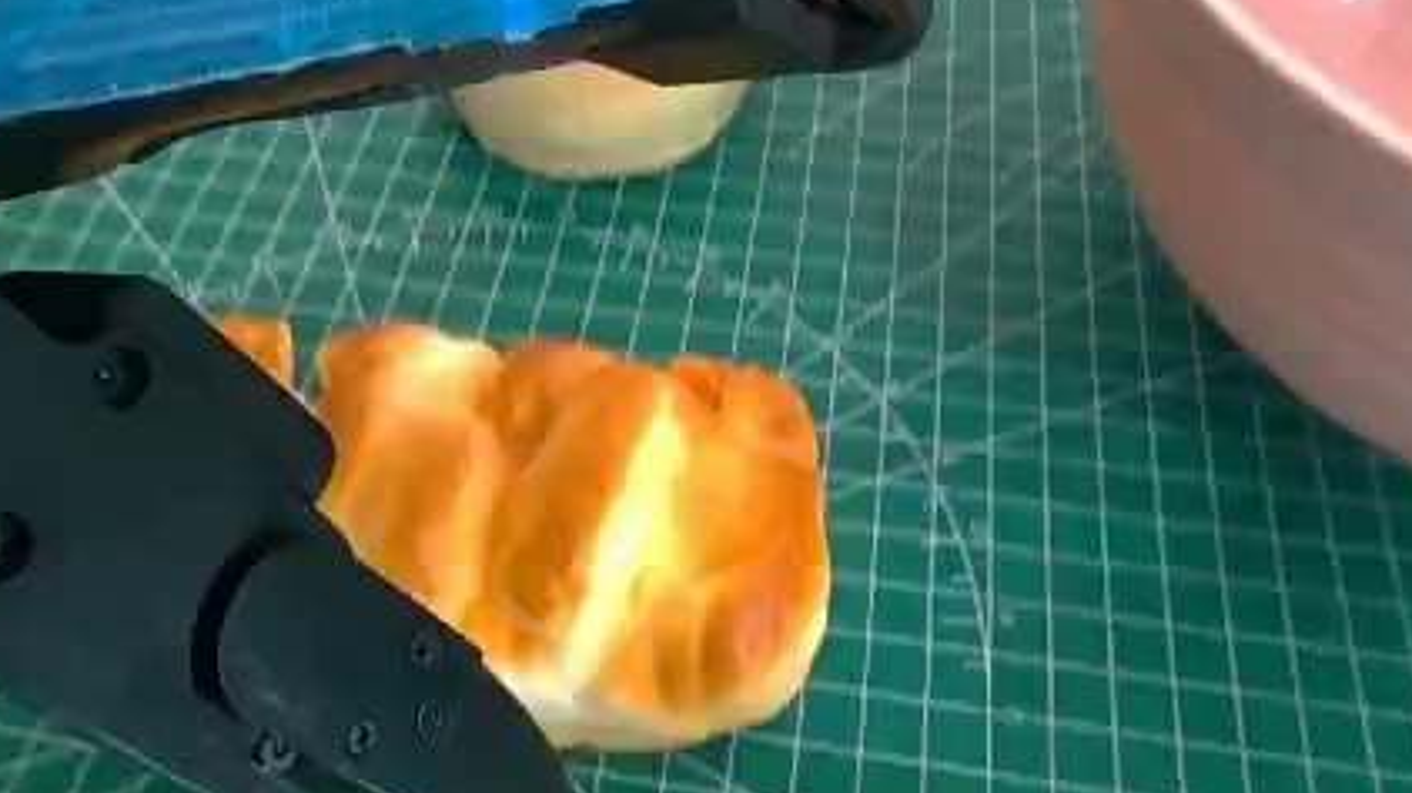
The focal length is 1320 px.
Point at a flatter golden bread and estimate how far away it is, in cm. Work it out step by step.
Location: (587, 516)
Opposite edges: (572, 342), (572, 751)
Apparent size = 751 - 342 = 409 px
Actual size ~ 5.6 cm
Distance from the camera = focal length * actual size / apparent size = 1320 * 5.6 / 409 = 18.1 cm
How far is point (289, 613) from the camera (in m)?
0.09
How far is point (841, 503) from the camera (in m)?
0.23
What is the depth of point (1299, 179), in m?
0.17
